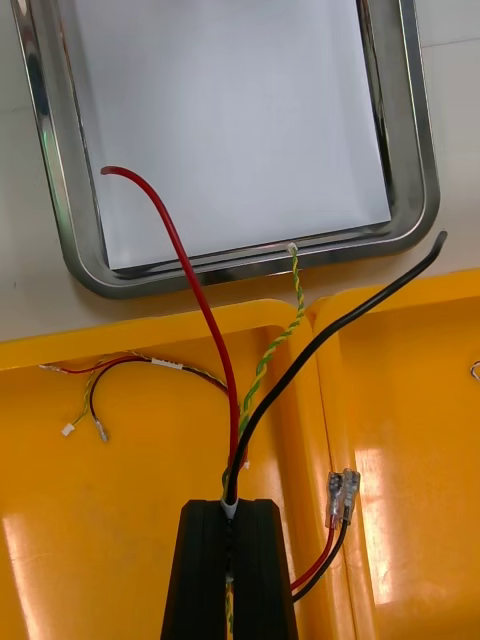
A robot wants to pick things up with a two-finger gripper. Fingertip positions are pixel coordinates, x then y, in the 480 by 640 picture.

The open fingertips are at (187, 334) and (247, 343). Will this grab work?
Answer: Yes

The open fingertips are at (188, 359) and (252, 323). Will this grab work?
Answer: Yes

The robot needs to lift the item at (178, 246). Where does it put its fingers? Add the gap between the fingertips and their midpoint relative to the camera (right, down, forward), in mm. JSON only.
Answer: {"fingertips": [[151, 304], [233, 251]], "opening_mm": 52, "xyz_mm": [-20, -22, 208]}

